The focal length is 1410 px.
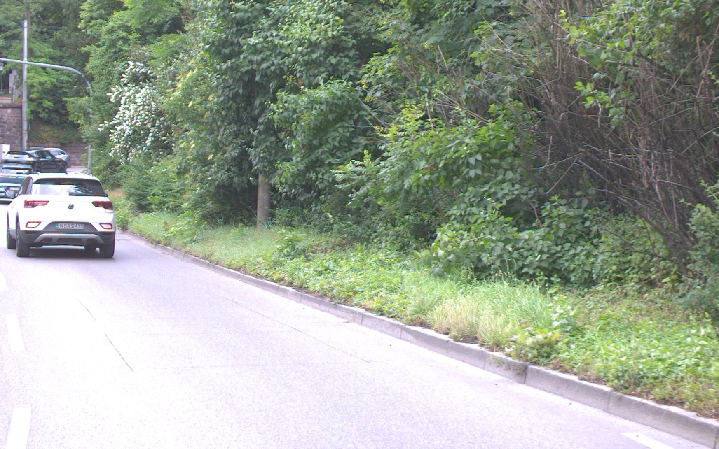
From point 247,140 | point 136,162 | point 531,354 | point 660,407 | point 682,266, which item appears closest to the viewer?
point 660,407

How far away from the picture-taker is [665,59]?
12741 millimetres

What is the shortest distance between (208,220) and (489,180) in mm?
12511

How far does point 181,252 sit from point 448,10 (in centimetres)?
1011

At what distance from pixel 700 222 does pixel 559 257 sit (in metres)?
2.29

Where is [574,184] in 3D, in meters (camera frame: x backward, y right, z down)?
(-15.47, 2.36, -0.43)

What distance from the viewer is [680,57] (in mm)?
12789

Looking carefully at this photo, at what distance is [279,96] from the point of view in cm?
2513

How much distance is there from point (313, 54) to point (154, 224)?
1238 cm

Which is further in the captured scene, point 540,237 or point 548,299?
point 540,237

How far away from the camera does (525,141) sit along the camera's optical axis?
15.6m

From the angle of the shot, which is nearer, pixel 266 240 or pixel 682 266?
pixel 682 266

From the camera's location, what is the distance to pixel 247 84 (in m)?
25.2

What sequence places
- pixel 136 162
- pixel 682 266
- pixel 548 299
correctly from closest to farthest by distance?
pixel 548 299 < pixel 682 266 < pixel 136 162

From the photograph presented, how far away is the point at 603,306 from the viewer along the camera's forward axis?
13.8 metres

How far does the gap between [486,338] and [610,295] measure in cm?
255

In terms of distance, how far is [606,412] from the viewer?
937cm

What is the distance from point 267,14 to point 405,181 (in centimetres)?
723

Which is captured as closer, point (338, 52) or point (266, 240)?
point (338, 52)

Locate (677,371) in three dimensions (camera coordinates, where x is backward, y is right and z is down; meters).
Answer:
(-9.22, 2.08, 0.96)

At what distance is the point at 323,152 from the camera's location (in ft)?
70.0

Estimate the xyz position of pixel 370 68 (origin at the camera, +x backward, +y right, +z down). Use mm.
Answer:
(-22169, 170, -2431)

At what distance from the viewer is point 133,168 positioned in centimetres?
4920
